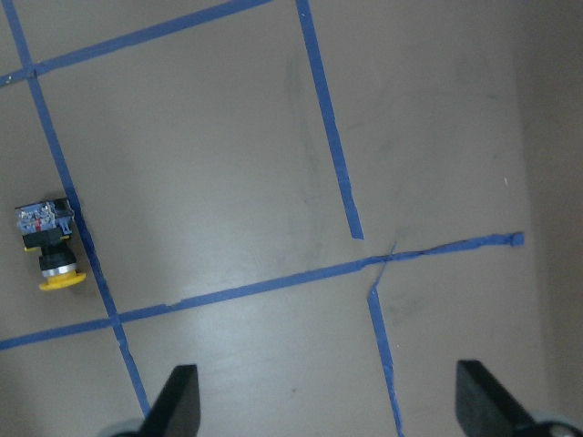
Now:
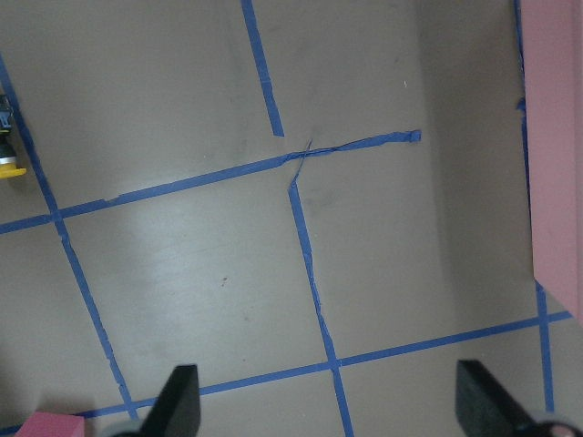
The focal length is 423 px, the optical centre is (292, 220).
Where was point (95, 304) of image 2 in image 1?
hidden
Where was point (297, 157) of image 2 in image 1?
[378, 261]
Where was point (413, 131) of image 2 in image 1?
[514, 233]
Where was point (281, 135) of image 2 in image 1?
[361, 237]
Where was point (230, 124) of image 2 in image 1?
[303, 226]
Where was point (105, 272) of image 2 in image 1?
[164, 380]
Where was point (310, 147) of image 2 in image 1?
[393, 251]
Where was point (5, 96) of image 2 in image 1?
[66, 200]
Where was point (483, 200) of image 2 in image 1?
out of view
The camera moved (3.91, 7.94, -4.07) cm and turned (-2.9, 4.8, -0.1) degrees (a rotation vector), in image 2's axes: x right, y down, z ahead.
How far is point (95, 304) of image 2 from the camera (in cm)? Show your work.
Match in image 1: hidden, so can't triangulate
Depth by eye: about 45.8 cm
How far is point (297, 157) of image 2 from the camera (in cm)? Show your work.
Match in image 1: (378, 261)
Lens distortion: small
With the camera's turn undone = (378, 261) rotated by (2.9, -4.8, 0.1) degrees = (341, 239)
Shift in y = 239 - 157 = 82 px
Pixels from centre = 239 - 220 = 19 px
Depth = (focal length * move down - pixels from centre * move ahead) / shift = (423 * 7.94 - 19 * (-4.07)) / 82 = (3358.62 - (-77.33)) / 82 = 3435.95 / 82 = 41.9 cm
